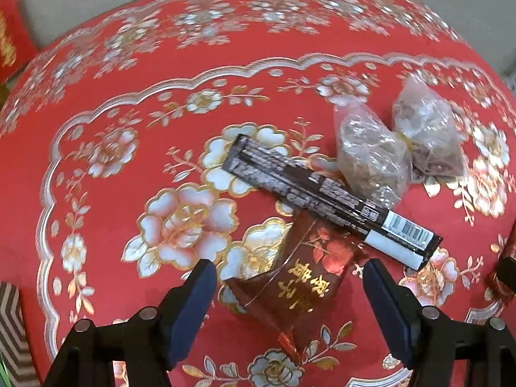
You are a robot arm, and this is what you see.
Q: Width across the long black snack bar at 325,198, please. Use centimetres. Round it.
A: Roughly 2 cm.
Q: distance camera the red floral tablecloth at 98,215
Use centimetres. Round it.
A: Estimated at 14 cm.
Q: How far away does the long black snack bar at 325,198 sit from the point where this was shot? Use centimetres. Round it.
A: Close to 14 cm.
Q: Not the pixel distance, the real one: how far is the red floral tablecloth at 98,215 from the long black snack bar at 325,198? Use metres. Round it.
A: Looks like 0.15 m.
